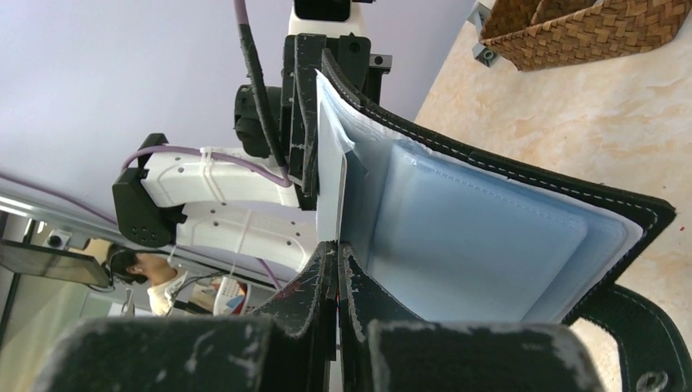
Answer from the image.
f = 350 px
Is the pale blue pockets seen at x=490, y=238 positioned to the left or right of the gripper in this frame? right
